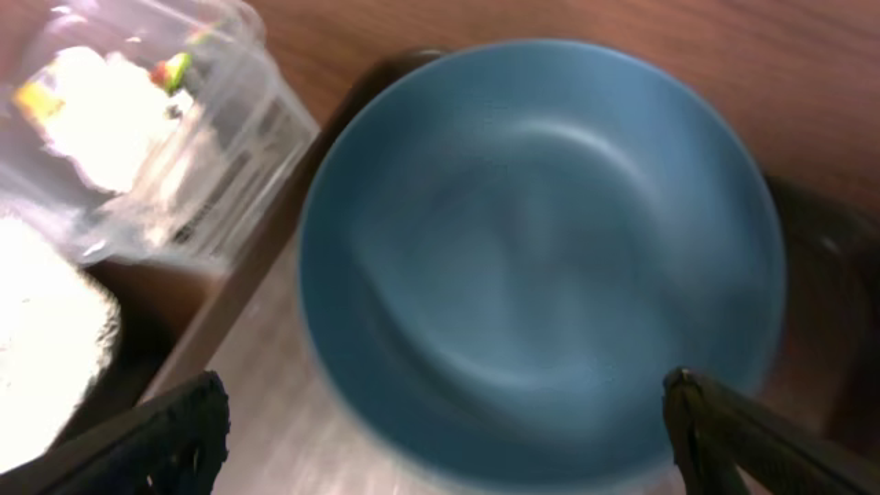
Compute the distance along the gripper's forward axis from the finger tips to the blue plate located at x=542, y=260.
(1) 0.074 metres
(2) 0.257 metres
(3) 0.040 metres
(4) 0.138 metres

(4)

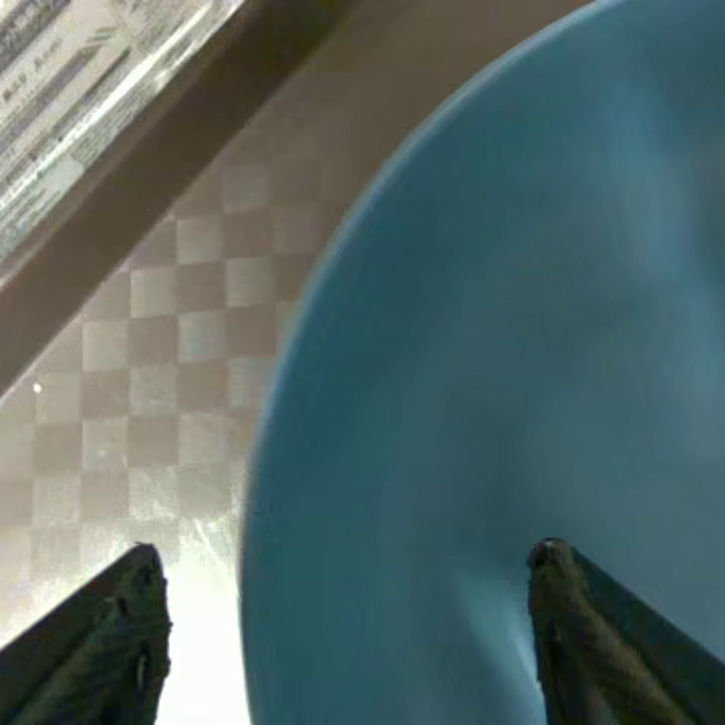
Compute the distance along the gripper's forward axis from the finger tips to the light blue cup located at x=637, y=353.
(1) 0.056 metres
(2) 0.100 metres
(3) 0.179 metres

(1)

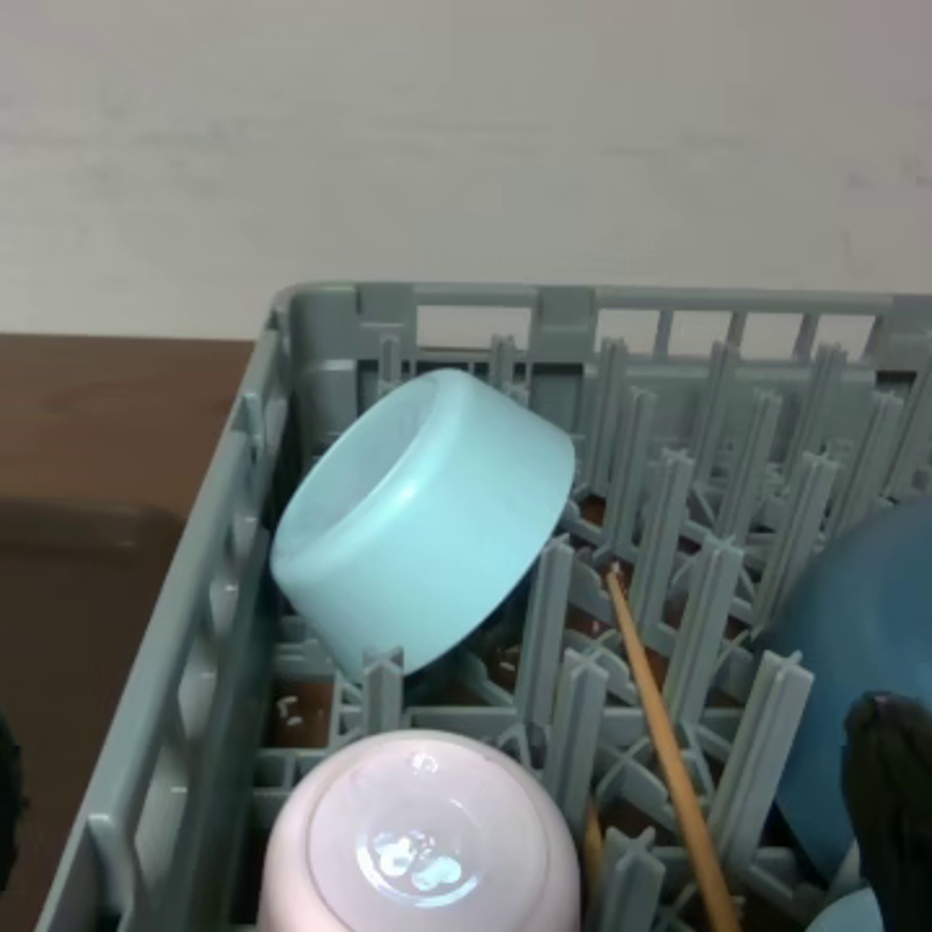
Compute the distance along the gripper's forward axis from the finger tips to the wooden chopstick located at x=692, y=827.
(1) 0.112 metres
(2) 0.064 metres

(1)

